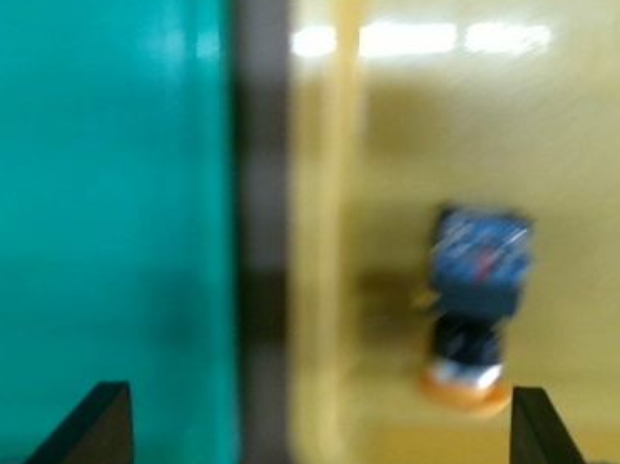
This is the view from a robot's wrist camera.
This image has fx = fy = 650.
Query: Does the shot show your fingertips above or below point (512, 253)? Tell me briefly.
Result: In the shot, the fingertips are below point (512, 253).
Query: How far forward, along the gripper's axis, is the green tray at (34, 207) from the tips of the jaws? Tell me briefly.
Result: Roughly 112 mm ahead of the tips.
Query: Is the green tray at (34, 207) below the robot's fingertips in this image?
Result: No.
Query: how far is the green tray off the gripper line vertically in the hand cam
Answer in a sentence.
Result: Moving 30 mm up aligns it.
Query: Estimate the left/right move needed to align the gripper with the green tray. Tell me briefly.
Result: About 129 mm left.
